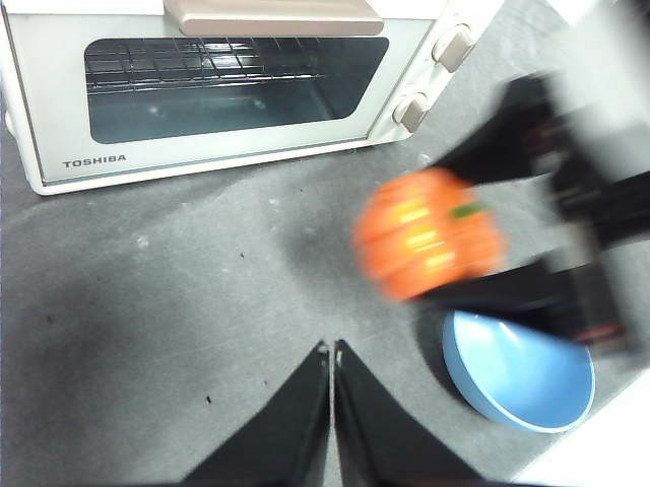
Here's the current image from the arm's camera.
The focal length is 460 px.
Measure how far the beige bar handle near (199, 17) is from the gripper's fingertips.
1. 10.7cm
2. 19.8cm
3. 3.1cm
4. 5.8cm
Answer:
2
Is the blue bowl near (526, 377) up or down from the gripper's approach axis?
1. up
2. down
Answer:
2
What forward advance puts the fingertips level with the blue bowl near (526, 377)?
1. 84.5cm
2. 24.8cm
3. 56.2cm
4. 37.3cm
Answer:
2
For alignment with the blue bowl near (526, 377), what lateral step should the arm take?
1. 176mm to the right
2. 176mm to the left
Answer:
1
